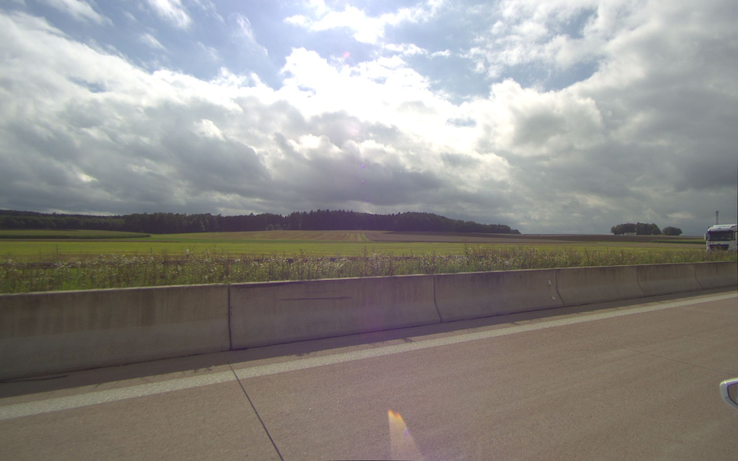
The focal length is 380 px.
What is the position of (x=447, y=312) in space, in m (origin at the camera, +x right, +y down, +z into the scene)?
(1.34, 1.35, 6.73)

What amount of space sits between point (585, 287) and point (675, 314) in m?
1.85

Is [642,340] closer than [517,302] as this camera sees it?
Yes

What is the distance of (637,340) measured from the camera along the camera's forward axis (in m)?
5.52

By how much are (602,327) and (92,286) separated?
7335 mm

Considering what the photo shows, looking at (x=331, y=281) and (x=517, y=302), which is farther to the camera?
(x=517, y=302)

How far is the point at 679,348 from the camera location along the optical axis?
5240 millimetres

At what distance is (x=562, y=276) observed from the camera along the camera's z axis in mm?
8761

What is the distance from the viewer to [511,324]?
6343mm

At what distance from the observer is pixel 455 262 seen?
742 cm

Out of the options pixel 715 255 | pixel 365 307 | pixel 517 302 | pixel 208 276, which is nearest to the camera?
pixel 208 276

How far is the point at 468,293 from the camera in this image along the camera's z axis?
23.8ft

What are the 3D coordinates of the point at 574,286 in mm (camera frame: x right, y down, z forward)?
(4753, 1196, 8889)

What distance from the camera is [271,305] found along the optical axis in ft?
17.5

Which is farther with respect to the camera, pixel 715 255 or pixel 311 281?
pixel 715 255

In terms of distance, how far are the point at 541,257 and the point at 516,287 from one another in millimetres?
1330

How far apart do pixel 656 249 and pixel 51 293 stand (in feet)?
51.5

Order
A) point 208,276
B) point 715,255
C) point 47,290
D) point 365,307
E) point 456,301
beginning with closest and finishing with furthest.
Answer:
1. point 47,290
2. point 208,276
3. point 365,307
4. point 456,301
5. point 715,255

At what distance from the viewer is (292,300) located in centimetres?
546

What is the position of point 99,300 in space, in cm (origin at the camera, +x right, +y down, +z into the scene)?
(-312, 75, 434)

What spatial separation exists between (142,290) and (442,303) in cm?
467

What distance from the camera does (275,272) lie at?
584cm

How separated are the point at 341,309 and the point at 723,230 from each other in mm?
58840
